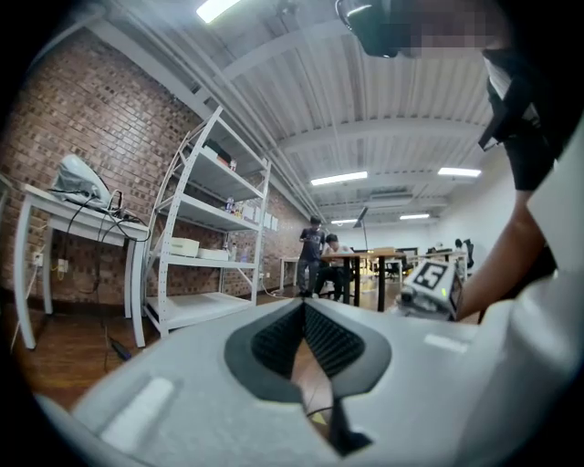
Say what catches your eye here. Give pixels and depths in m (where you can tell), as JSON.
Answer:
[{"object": "white shelf rack", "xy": [205, 242], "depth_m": 1.437}, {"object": "ribbed white ceiling", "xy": [365, 99]}, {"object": "white table", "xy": [63, 206]}, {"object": "desk", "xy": [367, 255], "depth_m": 1.145}, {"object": "brick wall", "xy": [82, 138]}]

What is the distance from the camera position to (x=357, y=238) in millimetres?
4552

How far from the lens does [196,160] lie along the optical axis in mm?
923

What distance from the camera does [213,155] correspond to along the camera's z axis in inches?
38.55

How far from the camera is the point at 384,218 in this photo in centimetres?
455.8

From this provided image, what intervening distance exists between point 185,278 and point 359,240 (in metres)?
4.782

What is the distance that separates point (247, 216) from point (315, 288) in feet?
5.022

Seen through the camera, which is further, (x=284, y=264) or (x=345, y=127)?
(x=284, y=264)

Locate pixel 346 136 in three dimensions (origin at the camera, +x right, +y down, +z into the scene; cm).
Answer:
(83.3, -152.8, 185.0)

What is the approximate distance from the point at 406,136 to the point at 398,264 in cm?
344.3

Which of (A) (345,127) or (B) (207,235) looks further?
(A) (345,127)

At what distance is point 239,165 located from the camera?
161.6cm

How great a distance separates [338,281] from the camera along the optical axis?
197.9 centimetres

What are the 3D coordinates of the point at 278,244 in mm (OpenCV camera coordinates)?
(-314, 265, 2858)

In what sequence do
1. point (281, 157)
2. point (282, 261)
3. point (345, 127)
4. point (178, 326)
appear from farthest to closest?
point (282, 261) > point (281, 157) > point (345, 127) > point (178, 326)

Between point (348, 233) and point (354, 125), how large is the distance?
355.6cm

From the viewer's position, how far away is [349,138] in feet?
6.129

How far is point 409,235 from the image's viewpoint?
4.112 metres
